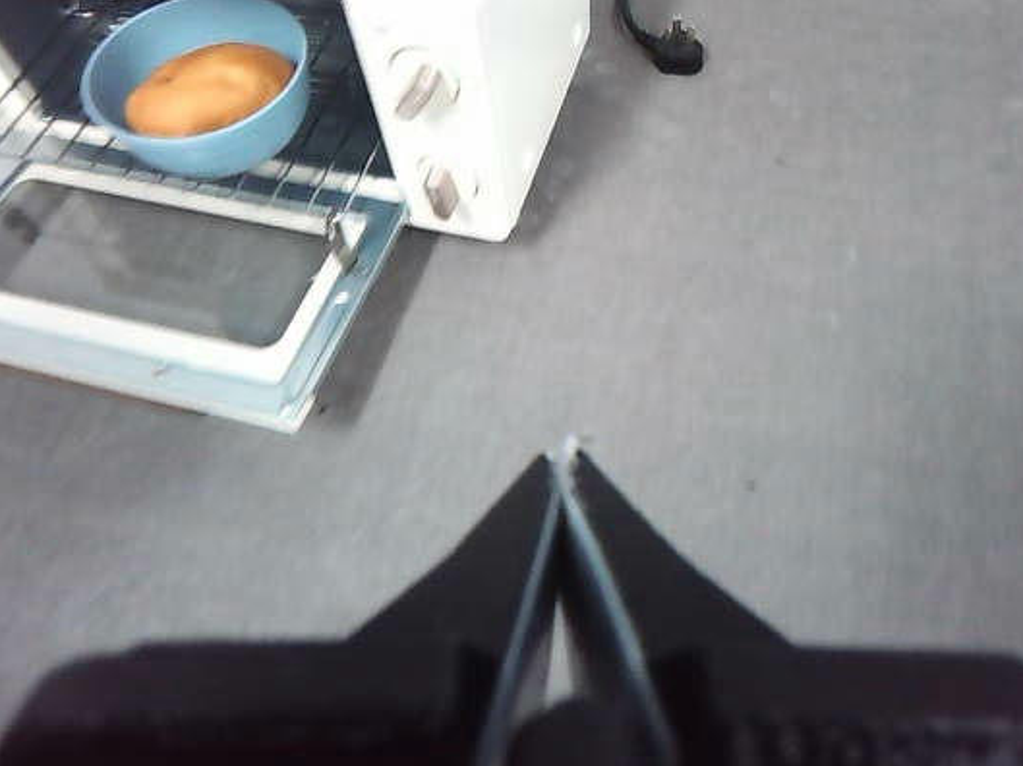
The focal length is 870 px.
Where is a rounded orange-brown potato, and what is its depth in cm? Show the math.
Position in the image: (211, 86)
Opposite edges: (127, 115), (288, 62)
Size in the image = sqrt((288 - 127)**2 + (115 - 62)**2) = 169 px
Physical size ~ 8.8 cm
Depth = focal length * physical size / size in the image = 870 * 8.8 / 169 = 45.3 cm
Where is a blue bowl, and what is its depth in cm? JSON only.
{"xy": [194, 22], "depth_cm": 50.1}
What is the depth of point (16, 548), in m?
0.469
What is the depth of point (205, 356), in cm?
48.4
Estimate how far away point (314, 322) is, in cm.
49.6
